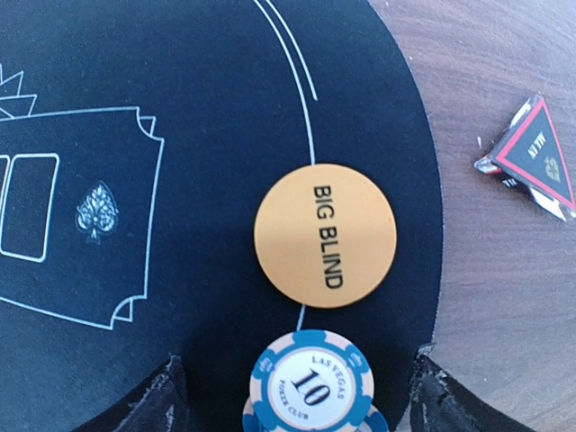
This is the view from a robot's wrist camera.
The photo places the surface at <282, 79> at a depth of 11.2 centimetres.
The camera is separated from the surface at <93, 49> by 11.0 centimetres.
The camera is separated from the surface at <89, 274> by 9.6 centimetres.
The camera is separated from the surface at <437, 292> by 10.3 centimetres.
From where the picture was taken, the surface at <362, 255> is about 10.0 centimetres away.
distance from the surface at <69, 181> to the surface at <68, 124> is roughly 2.7 centimetres
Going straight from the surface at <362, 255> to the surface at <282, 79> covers 7.3 centimetres.
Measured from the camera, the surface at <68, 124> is 10.4 centimetres away.
